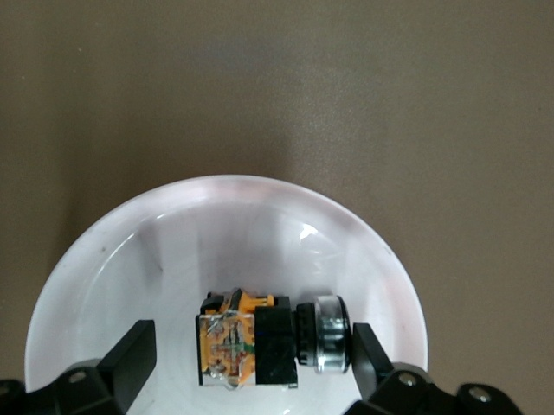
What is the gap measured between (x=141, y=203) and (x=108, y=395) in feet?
0.249

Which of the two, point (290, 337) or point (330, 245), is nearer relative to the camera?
point (290, 337)

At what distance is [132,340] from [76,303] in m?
0.043

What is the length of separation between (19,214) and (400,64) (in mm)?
198

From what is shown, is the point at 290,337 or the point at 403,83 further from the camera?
the point at 403,83

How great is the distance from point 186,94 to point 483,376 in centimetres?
22.2

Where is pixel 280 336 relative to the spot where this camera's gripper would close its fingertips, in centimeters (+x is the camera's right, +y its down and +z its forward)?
(1.2, -0.6, -2.3)

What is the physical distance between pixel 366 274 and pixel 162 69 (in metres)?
0.138

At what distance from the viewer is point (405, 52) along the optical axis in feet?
0.531

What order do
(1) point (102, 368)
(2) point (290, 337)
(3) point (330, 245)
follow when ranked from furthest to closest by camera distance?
(3) point (330, 245) > (2) point (290, 337) > (1) point (102, 368)

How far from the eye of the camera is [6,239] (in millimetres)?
160

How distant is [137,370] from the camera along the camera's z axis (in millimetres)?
130

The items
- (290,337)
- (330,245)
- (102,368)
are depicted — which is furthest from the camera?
(330,245)

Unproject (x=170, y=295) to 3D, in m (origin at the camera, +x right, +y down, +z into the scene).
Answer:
(-0.053, 0.042, 0.163)

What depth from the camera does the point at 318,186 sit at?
0.550 ft

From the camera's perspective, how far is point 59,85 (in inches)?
6.00

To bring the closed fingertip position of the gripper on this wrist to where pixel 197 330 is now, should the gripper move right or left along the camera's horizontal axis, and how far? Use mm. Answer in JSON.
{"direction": "left", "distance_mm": 24}

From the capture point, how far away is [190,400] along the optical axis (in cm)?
17.2

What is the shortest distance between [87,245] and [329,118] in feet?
0.411

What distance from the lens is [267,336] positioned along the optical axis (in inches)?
5.53

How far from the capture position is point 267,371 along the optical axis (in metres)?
0.141

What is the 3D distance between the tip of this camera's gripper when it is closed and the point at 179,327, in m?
0.039

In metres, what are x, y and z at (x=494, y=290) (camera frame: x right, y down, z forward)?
(0.119, 0.045, 0.183)

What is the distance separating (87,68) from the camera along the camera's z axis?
0.500 ft

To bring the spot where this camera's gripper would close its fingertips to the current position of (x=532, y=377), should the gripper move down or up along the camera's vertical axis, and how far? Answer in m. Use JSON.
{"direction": "down", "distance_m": 0.038}

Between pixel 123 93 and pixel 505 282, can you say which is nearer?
pixel 123 93

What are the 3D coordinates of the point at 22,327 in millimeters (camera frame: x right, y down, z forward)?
(-129, 59, 166)
